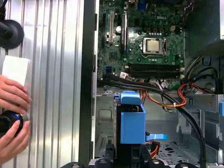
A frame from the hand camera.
Input: I'm checking: the black knob near 4,124 further than 30 cm from the camera?
A) No
B) Yes
Output: B)
Input: How far is the black knob near 4,124 located from the spot at pixel 160,156?
A) 38 cm
B) 82 cm
Output: A)
Input: Let me know the depth of the spot at pixel 222,89.
A) 62 cm
B) 42 cm
C) 28 cm
Output: B)
Input: If you measured straight from the spot at pixel 104,45 to the spot at pixel 153,111 with a ruler, what would you get?
A) 15 cm
B) 7 cm
C) 23 cm
D) 10 cm
Output: C)
Input: How much distance separates the camera from the spot at pixel 104,45?
A) 87 cm
B) 44 cm
C) 173 cm
D) 22 cm
Output: B)
Input: What's the distance from my viewpoint to the spot at pixel 153,111?
A) 85 cm
B) 44 cm
C) 12 cm
D) 23 cm
Output: B)
Input: Farther one, the spot at pixel 81,122 or the spot at pixel 168,85?
A) the spot at pixel 81,122
B) the spot at pixel 168,85
Output: B)
Input: depth from camera for the spot at pixel 57,145
A) 44 cm
B) 71 cm
C) 28 cm
D) 113 cm
Output: A)
